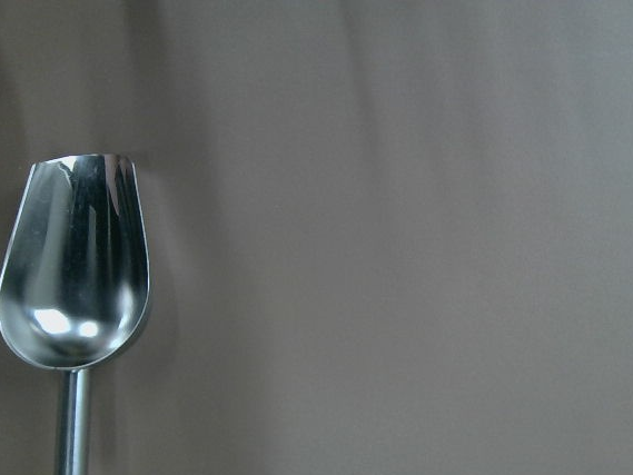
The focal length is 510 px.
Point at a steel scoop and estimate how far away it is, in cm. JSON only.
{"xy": [77, 267], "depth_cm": 33.9}
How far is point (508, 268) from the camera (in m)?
0.36
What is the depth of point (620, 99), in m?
0.36
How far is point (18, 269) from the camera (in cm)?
33.0
